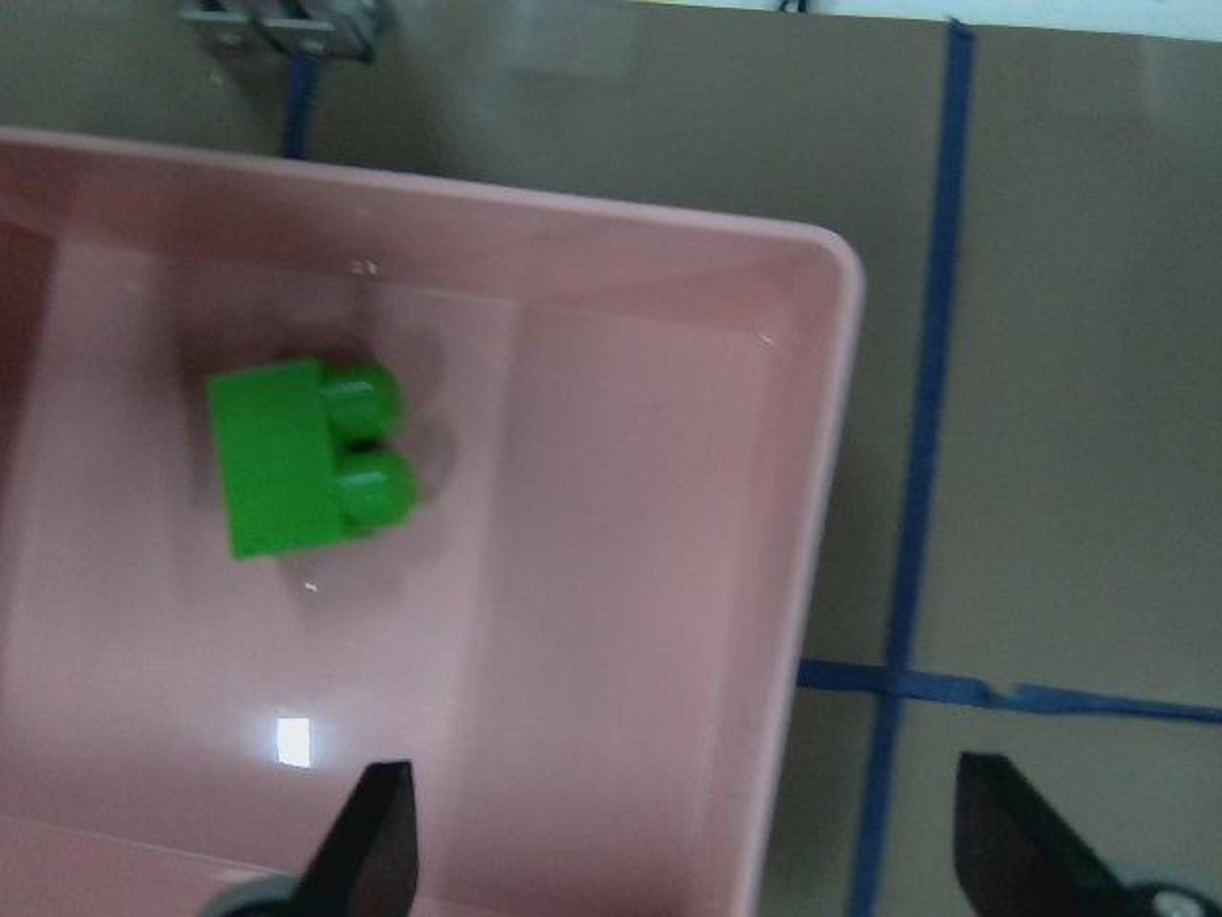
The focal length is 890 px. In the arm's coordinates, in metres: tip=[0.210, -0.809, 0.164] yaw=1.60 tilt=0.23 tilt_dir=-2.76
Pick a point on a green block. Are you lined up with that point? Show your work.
Green block: at (308, 482)
Going straight down, the gripper lands at: (687, 664)
Offset right in the image ≈ -0.122 m
Offset up in the image ≈ 0.066 m
Image right, in the arm's axes = (cos(yaw), sin(yaw)) = (cos(1.60), sin(1.60)) = (-0.029, 1.000)
Image up, in the arm's axes = (-sin(yaw), cos(yaw)) = (-1.000, -0.029)
Move = offset right × image right + offset up × image up = -0.122 × (-0.029, 1.000) + 0.066 × (-1.000, -0.029) = (-0.062, -0.124) m
New position = tip + move = (0.210, -0.809) + (-0.062, -0.124) = (0.148, -0.933) m
Distance to move = √((-0.062)² + (-0.124)²) = 0.139 m
Lined up (within 0.02 m)? 0.139 ≥ 0.02, so no
